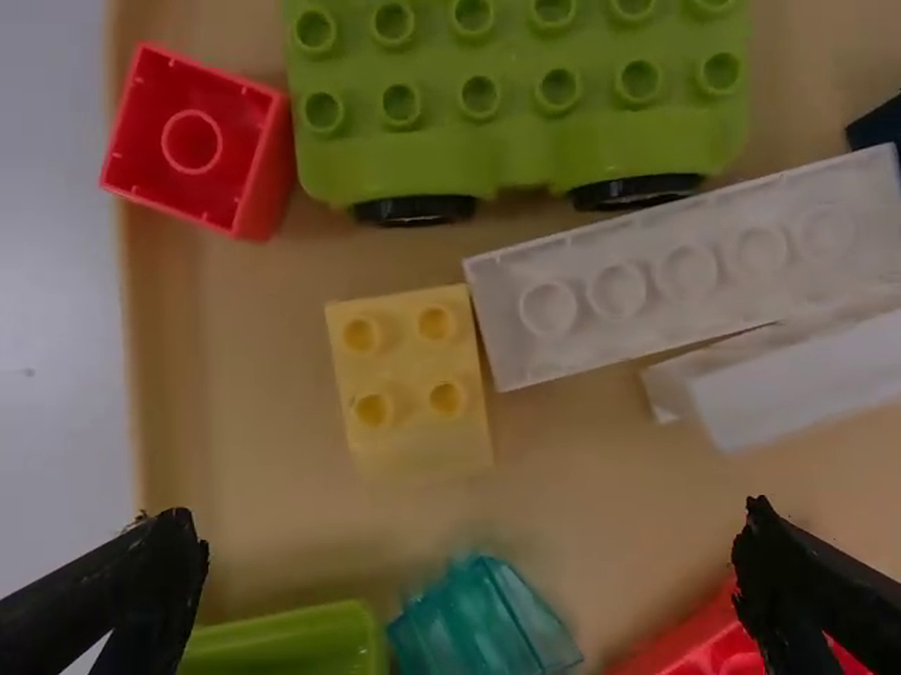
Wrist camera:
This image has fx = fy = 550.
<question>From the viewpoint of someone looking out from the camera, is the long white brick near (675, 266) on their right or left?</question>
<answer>Right.</answer>
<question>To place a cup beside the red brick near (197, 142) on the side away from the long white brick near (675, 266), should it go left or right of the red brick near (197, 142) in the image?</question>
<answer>Left.</answer>
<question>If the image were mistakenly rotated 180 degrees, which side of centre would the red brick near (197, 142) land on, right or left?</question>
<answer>Right.</answer>
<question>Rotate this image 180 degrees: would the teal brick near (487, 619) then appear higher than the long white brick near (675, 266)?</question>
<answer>Yes.</answer>
